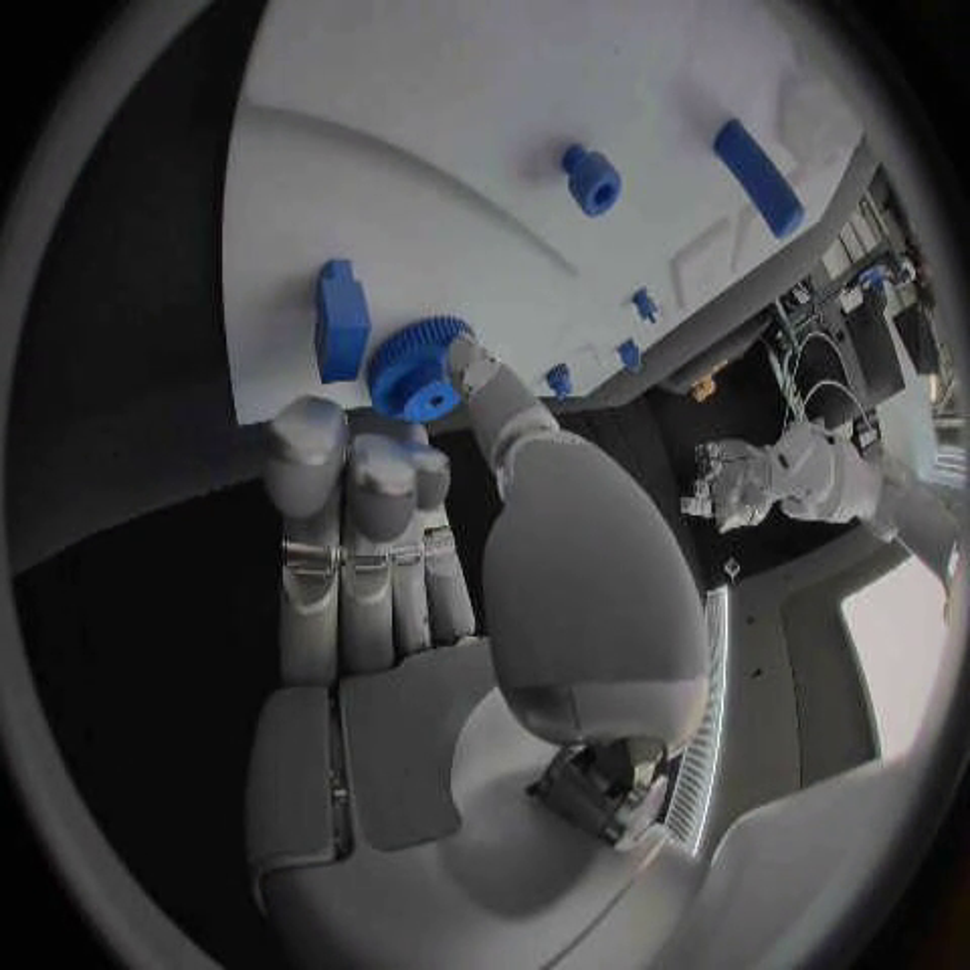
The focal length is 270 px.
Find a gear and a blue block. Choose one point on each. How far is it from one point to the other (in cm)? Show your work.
Gear: at (419, 368), depth ~ 11.8 cm
Blue block: at (340, 316), depth ~ 6.2 cm
Difference in the image plane ~ 1.2 cm
Depth difference = 11.8 - 6.2 = 5.6 cm
Straight-line distance = sqrt(difference in the image plane**2 + depth difference**2) = sqrt(1.2**2 + 5.6**2) = 5.7 cm
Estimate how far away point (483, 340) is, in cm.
14.6
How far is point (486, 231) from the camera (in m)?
0.082
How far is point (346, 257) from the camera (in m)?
0.069
